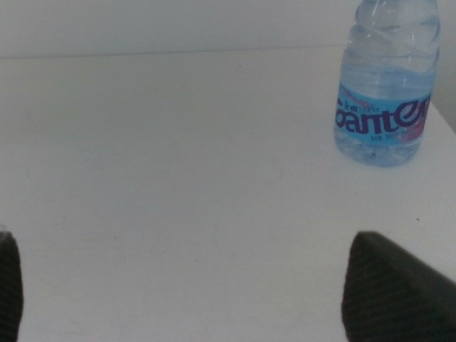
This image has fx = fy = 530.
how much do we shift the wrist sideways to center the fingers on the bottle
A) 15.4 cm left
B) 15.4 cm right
B) 15.4 cm right
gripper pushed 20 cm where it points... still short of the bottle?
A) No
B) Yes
B) Yes
